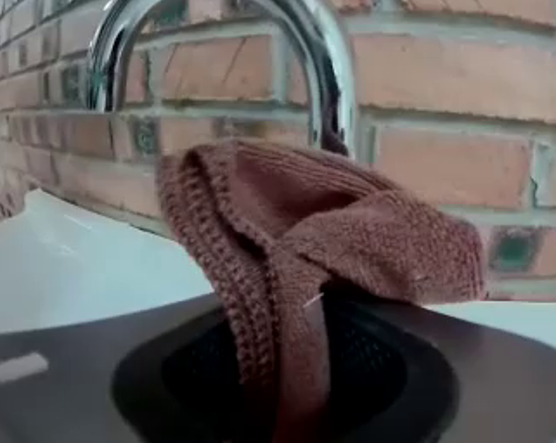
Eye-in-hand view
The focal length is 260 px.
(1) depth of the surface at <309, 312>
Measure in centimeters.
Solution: 8.7 cm
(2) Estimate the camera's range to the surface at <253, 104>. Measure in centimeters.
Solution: 17.8 cm
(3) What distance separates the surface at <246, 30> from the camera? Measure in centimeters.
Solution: 15.3 cm
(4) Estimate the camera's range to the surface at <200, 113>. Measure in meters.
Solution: 0.198 m
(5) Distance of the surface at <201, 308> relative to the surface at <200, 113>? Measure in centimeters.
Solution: 16.4 cm
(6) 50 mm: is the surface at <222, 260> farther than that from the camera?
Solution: yes
